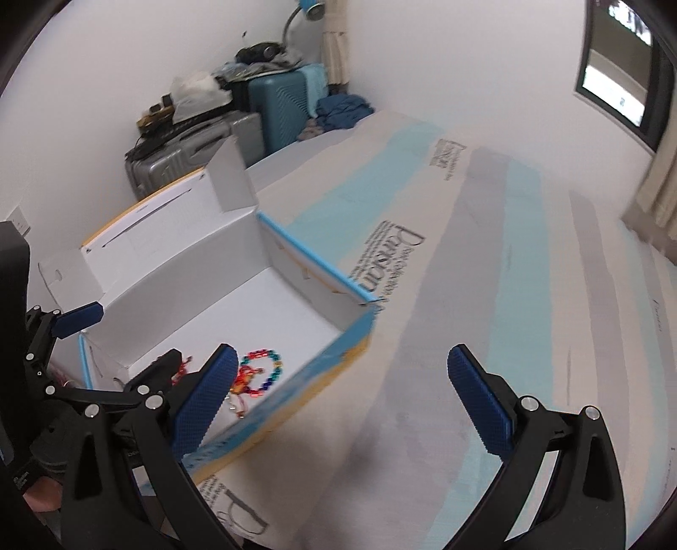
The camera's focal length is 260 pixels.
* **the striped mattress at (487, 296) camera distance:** 442 mm
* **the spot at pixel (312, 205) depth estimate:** 591 mm
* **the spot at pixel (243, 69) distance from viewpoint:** 650 mm
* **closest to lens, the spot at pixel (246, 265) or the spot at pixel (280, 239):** the spot at pixel (280, 239)
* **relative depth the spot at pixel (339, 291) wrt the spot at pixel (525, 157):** -525 mm
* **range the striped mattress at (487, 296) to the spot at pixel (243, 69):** 1008 mm
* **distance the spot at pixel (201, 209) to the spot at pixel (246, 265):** 223 mm
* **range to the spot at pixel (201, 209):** 503 mm
